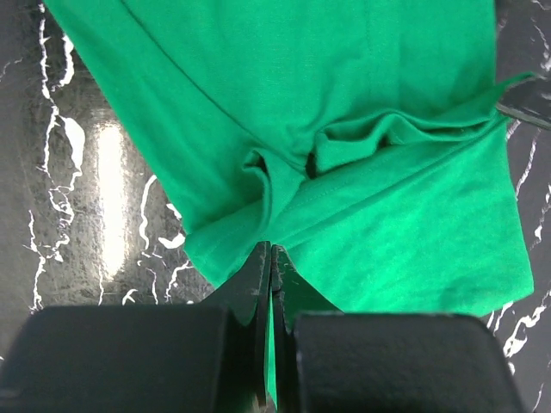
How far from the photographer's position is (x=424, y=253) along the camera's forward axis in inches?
9.19

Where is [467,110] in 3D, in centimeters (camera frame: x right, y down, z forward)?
(11.2, -5.8, 19.5)

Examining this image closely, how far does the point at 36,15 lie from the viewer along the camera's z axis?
157mm

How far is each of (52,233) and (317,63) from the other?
0.18 meters

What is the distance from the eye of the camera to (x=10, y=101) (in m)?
0.17

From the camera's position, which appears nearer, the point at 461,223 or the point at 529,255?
the point at 461,223

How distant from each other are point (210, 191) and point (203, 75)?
0.06 meters

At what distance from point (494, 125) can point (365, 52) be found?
9.6 cm

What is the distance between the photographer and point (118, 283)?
0.690ft

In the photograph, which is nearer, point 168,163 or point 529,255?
point 168,163

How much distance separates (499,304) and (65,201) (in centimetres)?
30.4

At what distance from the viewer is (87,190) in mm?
188

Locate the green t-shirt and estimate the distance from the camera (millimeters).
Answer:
[370,95], 187 millimeters

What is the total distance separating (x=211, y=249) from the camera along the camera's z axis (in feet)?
0.57

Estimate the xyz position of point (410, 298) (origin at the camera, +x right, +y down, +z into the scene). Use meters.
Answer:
(0.096, 0.065, 0.241)

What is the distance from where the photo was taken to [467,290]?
0.25 m

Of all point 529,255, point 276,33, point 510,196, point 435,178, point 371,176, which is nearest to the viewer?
point 276,33

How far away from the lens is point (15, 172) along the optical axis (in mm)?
177
